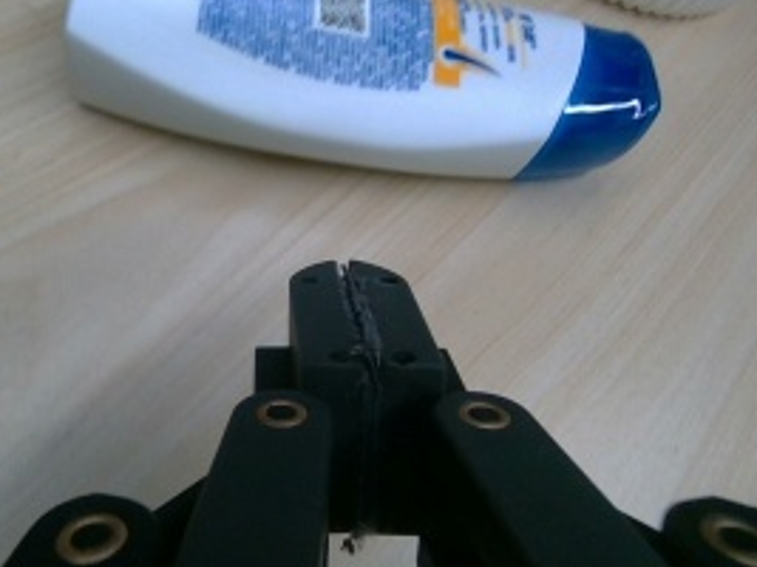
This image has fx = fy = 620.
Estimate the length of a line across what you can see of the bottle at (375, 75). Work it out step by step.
True span: about 15.7 cm
Endpoints: (70, 14), (645, 129)
Apparent span = sqrt((645 - 70)^2 + (129 - 14)^2) = 586 px
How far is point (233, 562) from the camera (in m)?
0.050
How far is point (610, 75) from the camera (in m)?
0.167
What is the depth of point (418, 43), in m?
0.156
